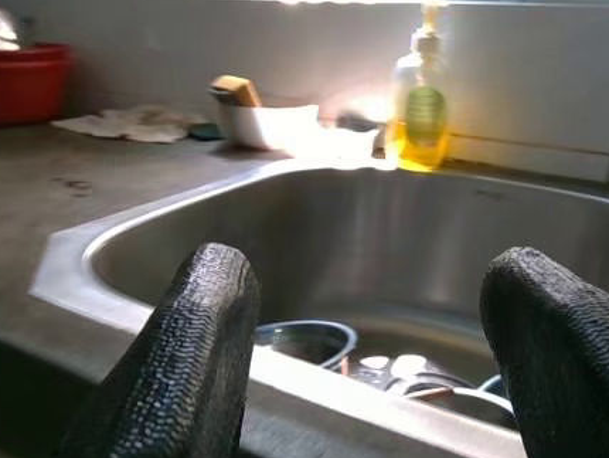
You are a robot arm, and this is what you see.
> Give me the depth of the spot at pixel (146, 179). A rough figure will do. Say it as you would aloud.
Fifty-eight centimetres.
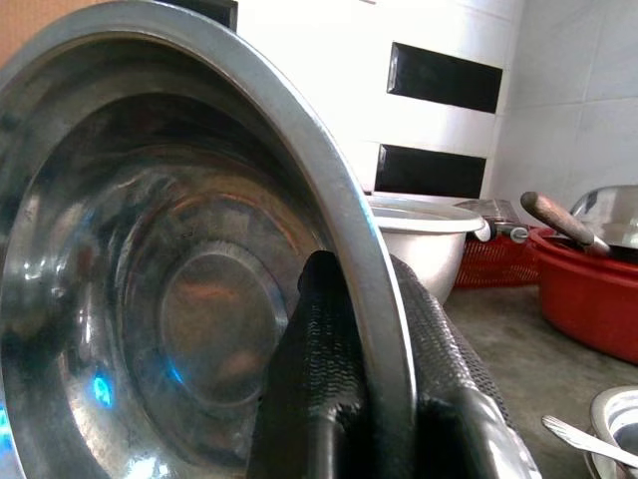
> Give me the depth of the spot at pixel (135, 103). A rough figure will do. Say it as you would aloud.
Ten centimetres.
